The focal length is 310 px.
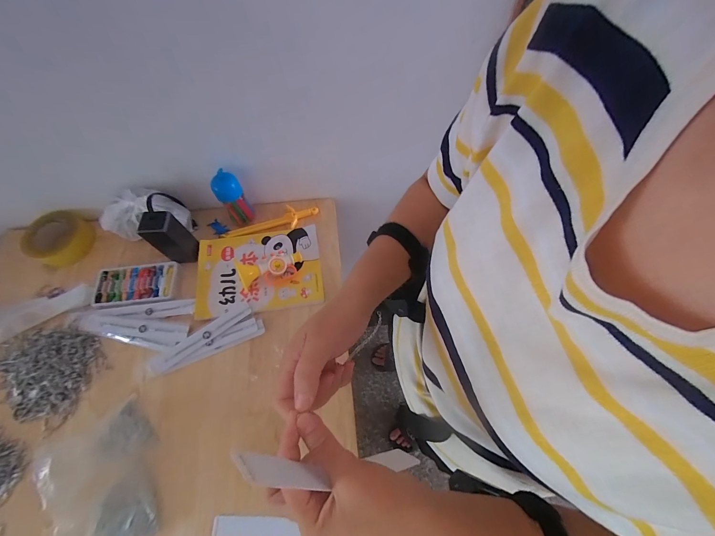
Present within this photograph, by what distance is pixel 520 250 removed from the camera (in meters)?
0.22

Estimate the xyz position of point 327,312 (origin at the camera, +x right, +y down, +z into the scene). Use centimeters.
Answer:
(-2.7, 4.0, 27.7)

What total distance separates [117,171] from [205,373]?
508mm

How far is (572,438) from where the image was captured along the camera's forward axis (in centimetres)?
18.0

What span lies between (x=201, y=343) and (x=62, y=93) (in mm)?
493

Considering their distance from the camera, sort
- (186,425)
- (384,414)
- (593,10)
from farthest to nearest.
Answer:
(384,414) > (186,425) > (593,10)

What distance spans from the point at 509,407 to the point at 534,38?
0.24 m

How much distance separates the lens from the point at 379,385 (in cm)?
120.7

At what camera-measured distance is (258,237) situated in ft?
2.26

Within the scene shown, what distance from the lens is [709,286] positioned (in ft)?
0.45

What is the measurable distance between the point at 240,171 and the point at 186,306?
307mm

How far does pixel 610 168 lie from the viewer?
164mm

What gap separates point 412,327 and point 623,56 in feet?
1.16

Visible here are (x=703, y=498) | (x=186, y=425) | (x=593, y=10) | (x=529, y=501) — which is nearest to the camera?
(x=703, y=498)

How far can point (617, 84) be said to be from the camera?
0.535ft

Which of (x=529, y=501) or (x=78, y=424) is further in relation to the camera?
(x=78, y=424)

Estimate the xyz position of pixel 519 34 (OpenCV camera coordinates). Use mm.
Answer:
(107, -155, 203)

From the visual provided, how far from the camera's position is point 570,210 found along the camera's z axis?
7.31 inches

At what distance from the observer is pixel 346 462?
0.705 feet

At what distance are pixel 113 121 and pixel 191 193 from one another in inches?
7.10

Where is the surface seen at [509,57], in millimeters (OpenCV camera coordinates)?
(103, -143, 209)

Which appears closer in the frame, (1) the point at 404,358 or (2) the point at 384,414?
(1) the point at 404,358

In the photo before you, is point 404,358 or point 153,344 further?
point 153,344
